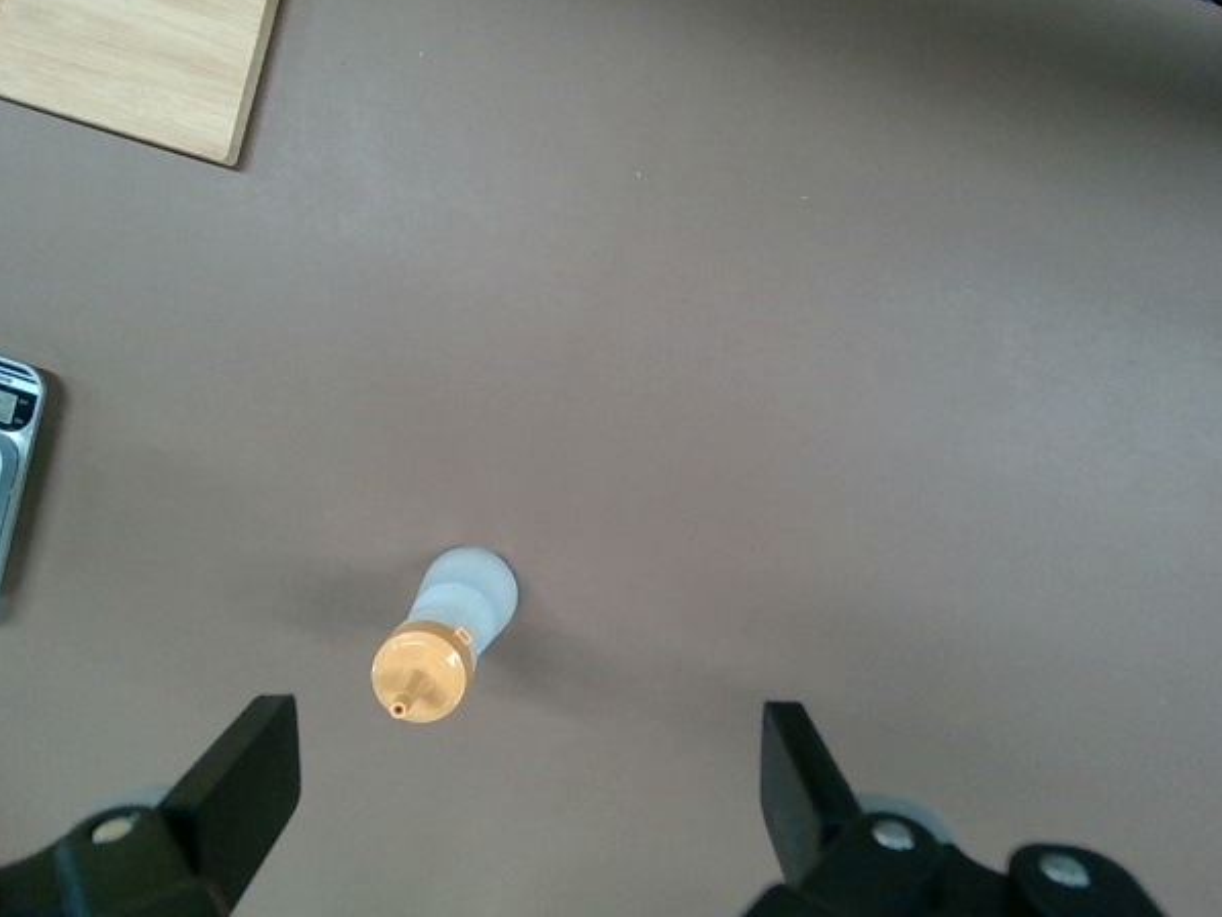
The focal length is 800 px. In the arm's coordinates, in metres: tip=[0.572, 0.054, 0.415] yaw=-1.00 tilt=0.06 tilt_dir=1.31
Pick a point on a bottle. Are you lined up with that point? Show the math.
Bottle: pixel (467, 598)
Spot straight below the gripper: (590, 467)
Error right in the picture ≈ -0.077 m
Error up in the picture ≈ -0.073 m
Picture right, in the arm's axes = (cos(yaw), sin(yaw)) = (cos(-1.00), sin(-1.00)) = (0.540, -0.841)
Picture up, in the arm's axes = (-sin(yaw), cos(yaw)) = (0.841, 0.540)
Move = error right * picture right + error up * picture up = -0.077 * (0.540, -0.841) + (-0.073) * (0.841, 0.540) = (-0.103, 0.025) m
Target = tip + move = (0.572, 0.054) + (-0.103, 0.025) = (0.469, 0.079) m
Distance to move = sqrt((-0.103)^2 + 0.025^2) = 0.106 m
Lined up (within 0.02 m)? 0.106 >= 0.02, so no
